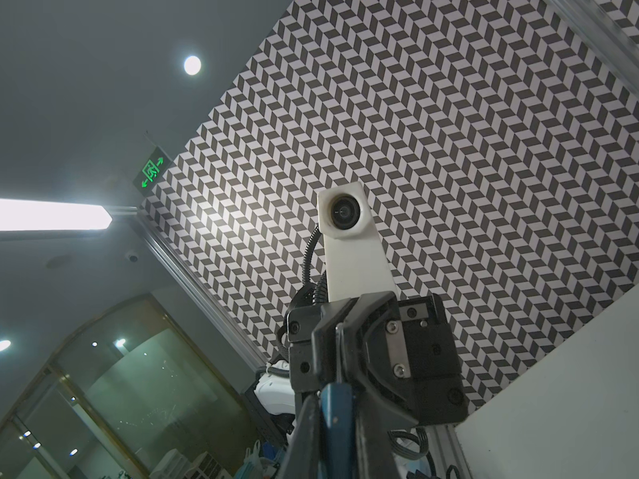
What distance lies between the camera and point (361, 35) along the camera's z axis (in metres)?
0.606

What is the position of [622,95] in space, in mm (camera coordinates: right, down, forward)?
(587, -265, 494)

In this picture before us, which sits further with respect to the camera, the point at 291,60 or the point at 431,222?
the point at 291,60

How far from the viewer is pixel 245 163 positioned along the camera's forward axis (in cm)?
69.3

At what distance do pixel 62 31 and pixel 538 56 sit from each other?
6.284 feet

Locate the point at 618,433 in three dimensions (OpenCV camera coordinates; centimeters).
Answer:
(40.3, 24.6, 31.9)

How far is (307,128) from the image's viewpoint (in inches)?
25.56

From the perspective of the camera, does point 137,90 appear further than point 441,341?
Yes

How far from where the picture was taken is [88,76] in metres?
1.545

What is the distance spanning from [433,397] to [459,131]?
22.62 inches

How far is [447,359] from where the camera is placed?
0.147 meters

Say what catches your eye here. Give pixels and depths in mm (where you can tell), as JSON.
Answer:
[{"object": "ceiling", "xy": [27, 104], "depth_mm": 1450}, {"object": "green exit sign", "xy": [152, 169]}]

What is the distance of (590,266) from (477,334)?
10.39 inches

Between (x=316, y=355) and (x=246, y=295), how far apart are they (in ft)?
2.130

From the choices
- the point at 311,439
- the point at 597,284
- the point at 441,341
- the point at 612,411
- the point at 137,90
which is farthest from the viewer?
the point at 137,90

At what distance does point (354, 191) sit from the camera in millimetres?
179

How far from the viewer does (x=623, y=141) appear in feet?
1.633

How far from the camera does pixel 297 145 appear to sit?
0.658 meters
